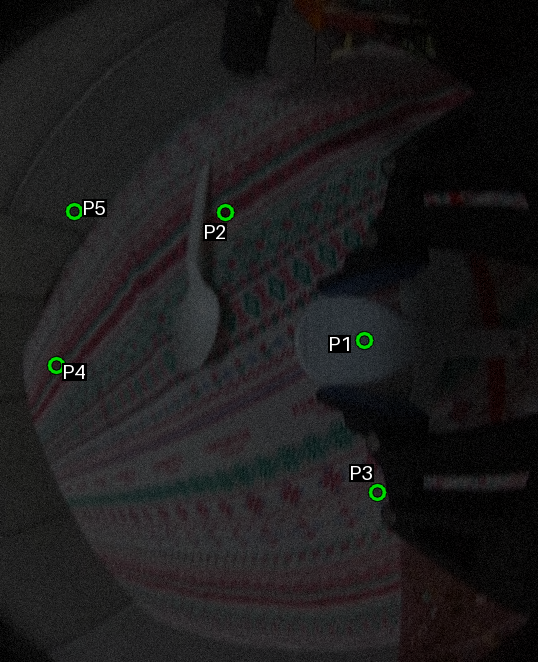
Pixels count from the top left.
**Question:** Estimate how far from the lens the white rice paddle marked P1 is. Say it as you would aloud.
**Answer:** eleven centimetres

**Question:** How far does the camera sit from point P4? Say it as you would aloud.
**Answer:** twenty-six centimetres

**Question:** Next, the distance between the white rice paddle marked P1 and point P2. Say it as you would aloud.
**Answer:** thirteen centimetres

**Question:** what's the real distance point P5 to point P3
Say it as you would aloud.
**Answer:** eighty-seven centimetres

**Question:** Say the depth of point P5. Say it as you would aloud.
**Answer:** fifty-two centimetres

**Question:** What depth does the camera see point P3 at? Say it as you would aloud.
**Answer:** twelve centimetres

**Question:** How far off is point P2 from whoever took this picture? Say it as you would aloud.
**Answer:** seventeen centimetres

